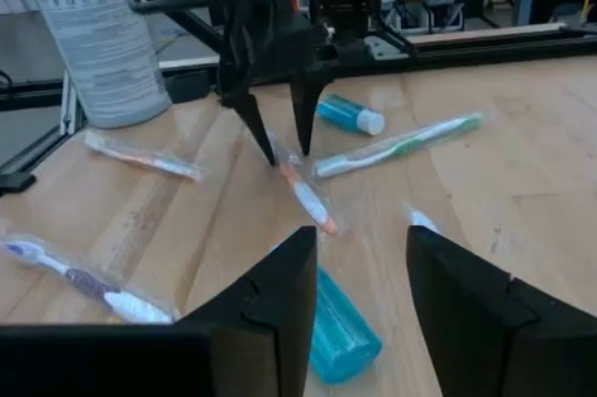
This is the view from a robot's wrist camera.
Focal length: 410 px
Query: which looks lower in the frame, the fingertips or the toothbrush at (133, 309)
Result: The toothbrush at (133, 309) is lower in the frame.
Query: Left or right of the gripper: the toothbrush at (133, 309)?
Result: Confirmed: left.
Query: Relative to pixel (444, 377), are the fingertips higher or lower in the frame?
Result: The fingertips are higher in the frame.
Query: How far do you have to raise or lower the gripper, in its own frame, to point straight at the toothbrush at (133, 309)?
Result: Shift 11.0 centimeters down.
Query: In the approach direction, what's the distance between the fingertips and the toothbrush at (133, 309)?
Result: 10.8 centimeters along the approach axis.
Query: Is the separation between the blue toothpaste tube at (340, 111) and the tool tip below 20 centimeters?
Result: No
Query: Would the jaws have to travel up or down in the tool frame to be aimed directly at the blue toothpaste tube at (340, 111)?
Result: You'd move down.
